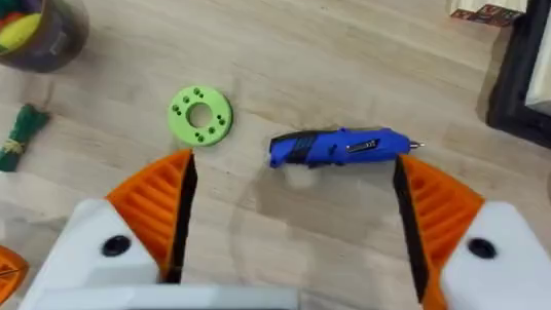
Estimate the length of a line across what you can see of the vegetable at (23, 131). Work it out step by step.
True size ≈ 9.6 cm
Edge pixels: (1, 170), (38, 108)
Apparent size = √((38 − 1)² + (170 − 108)²) = 72 px
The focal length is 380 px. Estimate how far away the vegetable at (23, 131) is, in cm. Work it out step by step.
Depth = focal length × true size ÷ apparent size = 380 × 9.6 ÷ 72 = 50.7 cm
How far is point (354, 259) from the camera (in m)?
0.556
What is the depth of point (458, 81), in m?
0.584
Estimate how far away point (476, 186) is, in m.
0.576
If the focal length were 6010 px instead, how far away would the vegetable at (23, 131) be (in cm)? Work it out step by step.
Depth = focal length × true size ÷ apparent size = 6010 × 9.6 ÷ 72 = 801.3 cm
